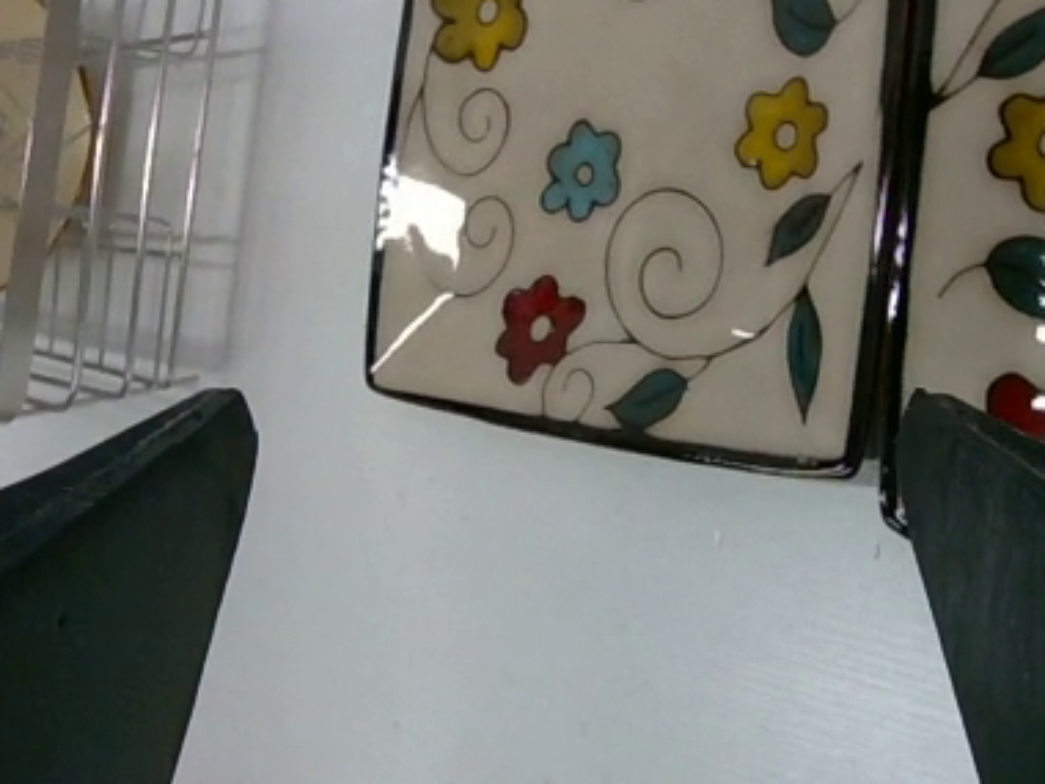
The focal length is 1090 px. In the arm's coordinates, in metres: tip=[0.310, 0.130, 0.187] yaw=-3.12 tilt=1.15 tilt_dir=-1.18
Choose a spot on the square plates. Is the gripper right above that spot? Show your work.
Square plates: at (647, 127)
Where the gripper would land: (1000, 427)
Gap right in the image: about -0.106 m
Gap up in the image: about 0.099 m
Image right, in the arm's axes = (cos(yaw), sin(yaw)) = (cos(-3.12), sin(-3.12)) = (-1.000, -0.022)
Image up, in the arm's axes = (-sin(yaw), cos(yaw)) = (0.022, -1.000)
Move = gap right * image right + gap up * image up = -0.106 * (-1.000, -0.022) + 0.099 * (0.022, -1.000) = (0.108, -0.097) m
Target = tip + move = (0.310, 0.130) + (0.108, -0.097) = (0.418, 0.033) m
Distance to move = sqrt(0.108^2 + (-0.097)^2) = 0.145 m
Lined up (within 0.02 m)? 0.145 >= 0.02, so no
